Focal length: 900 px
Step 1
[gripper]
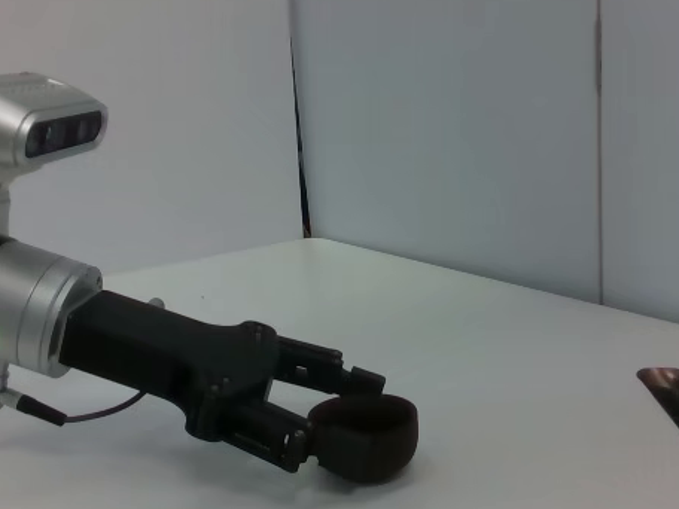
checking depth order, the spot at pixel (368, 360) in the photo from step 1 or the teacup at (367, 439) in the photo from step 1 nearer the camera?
the teacup at (367, 439) in the photo from step 1

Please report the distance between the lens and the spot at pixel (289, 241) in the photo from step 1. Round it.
96 cm

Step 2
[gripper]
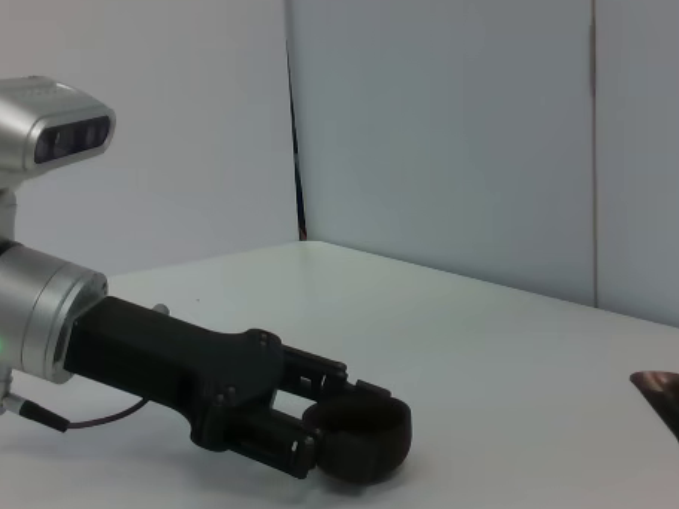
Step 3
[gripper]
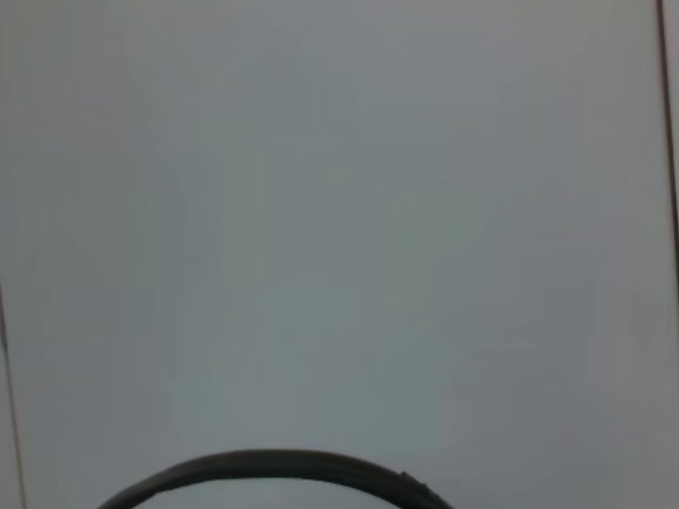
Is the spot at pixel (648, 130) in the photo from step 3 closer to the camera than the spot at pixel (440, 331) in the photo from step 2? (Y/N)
Y

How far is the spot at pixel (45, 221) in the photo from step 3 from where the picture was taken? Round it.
53 cm

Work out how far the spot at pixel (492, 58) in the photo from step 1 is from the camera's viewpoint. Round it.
71 cm

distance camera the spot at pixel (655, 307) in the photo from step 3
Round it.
39 cm

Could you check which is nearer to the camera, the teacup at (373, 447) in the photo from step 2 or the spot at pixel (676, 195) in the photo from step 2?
the teacup at (373, 447) in the photo from step 2

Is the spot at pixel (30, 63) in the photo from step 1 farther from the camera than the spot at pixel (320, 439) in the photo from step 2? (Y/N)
Y

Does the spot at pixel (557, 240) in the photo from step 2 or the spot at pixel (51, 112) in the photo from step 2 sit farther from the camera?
the spot at pixel (557, 240) in the photo from step 2

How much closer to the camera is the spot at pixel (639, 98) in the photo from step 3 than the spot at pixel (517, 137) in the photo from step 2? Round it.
32 cm

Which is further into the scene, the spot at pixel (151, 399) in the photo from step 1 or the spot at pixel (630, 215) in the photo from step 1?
the spot at pixel (630, 215) in the photo from step 1

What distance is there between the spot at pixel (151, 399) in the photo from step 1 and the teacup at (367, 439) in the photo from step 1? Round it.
18 cm

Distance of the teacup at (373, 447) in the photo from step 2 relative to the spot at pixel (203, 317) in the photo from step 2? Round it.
33 cm

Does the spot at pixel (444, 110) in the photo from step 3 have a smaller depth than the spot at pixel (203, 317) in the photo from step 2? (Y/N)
Y

